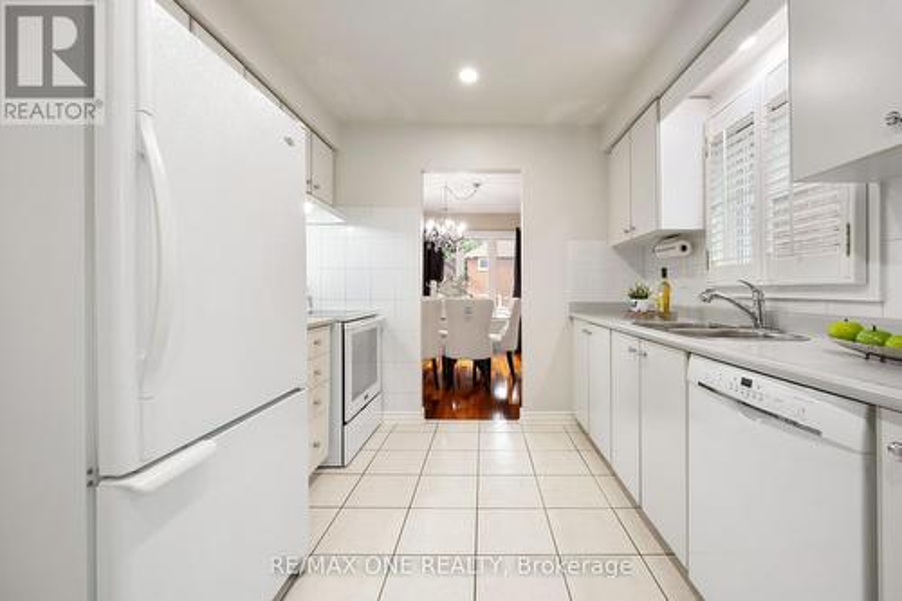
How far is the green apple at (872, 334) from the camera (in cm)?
98.5
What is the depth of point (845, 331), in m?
1.082
